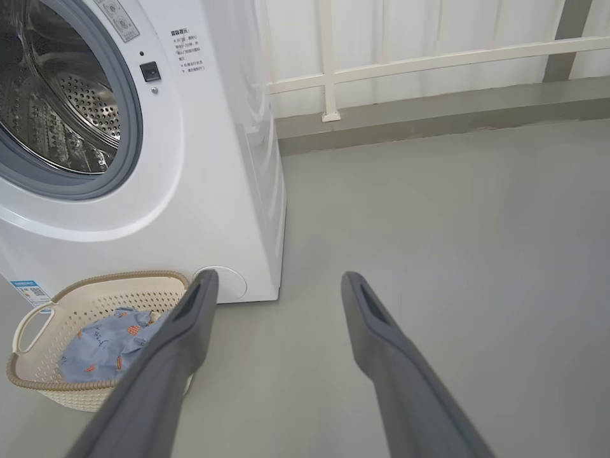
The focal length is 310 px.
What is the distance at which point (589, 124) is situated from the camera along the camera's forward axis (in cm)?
106.0

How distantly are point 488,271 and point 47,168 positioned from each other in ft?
2.670

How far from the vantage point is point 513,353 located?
1.646 ft

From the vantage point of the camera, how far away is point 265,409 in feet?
1.517

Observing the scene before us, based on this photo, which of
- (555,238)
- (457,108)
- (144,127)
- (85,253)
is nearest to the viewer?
(144,127)

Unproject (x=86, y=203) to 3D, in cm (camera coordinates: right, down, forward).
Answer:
(-36.5, -4.2, 48.3)

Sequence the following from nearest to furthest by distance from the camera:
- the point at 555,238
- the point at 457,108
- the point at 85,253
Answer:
the point at 85,253, the point at 555,238, the point at 457,108

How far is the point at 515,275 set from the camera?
620 millimetres

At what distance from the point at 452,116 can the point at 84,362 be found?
1.230 metres

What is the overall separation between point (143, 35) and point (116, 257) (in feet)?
1.216

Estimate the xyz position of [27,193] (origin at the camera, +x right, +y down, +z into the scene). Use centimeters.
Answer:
(-46.3, -5.9, 46.7)

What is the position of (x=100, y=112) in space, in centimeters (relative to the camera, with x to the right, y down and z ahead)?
(-42.9, -24.6, 61.0)

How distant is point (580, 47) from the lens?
1.071m

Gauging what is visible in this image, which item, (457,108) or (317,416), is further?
(457,108)

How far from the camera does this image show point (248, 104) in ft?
1.585

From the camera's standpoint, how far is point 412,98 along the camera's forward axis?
1.275 metres

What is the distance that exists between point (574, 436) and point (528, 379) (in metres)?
0.078

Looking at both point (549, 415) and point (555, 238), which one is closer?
point (549, 415)

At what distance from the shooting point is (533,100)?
1.114m

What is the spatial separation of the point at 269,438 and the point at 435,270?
0.427m

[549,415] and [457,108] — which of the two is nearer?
[549,415]

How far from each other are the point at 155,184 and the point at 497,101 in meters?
1.178

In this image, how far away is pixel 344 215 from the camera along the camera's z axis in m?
0.833
